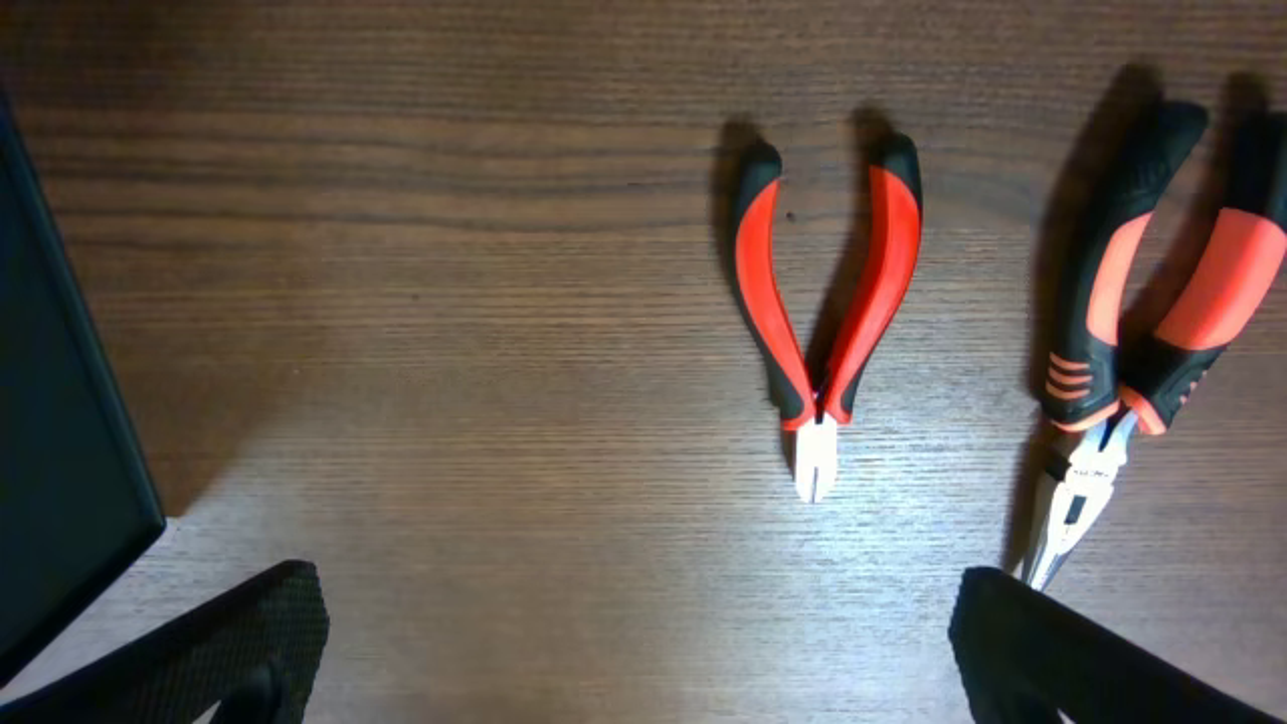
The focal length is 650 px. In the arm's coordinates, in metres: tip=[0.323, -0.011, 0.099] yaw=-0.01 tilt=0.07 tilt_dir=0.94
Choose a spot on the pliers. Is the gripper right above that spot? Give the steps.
Pliers: at (815, 409)
Spot straight below the gripper: (625, 343)
Gap right in the picture ≈ 0.056 m
Gap up in the picture ≈ -0.017 m
Picture right, in the arm's axes = (cos(yaw), sin(yaw)) = (cos(-0.01), sin(-0.01)) = (1.000, -0.010)
Picture up, in the arm's axes = (-sin(yaw), cos(yaw)) = (0.010, 1.000)
Move = gap right * picture right + gap up * picture up = 0.056 * (1.000, -0.010) + (-0.017) * (0.010, 1.000) = (0.056, -0.018) m
Target = tip + move = (0.323, -0.011) + (0.056, -0.018) = (0.379, -0.029) m
Distance to move = sqrt(0.056^2 + (-0.018)^2) = 0.059 m
Lined up (within 0.02 m)? 0.059 >= 0.02, so no
